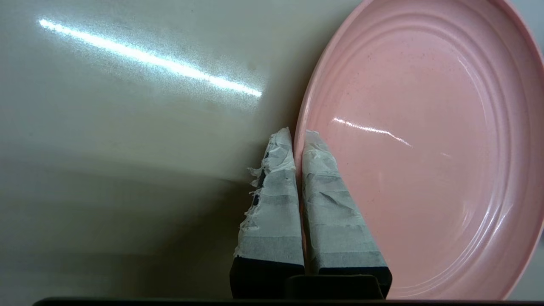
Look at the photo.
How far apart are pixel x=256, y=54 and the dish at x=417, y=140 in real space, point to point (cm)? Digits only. 11.7
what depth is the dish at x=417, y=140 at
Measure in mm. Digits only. 177
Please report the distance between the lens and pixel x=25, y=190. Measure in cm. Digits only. 10.1
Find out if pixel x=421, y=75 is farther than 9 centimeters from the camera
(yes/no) yes
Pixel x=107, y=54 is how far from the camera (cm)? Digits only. 10.9
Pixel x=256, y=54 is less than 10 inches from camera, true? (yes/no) yes
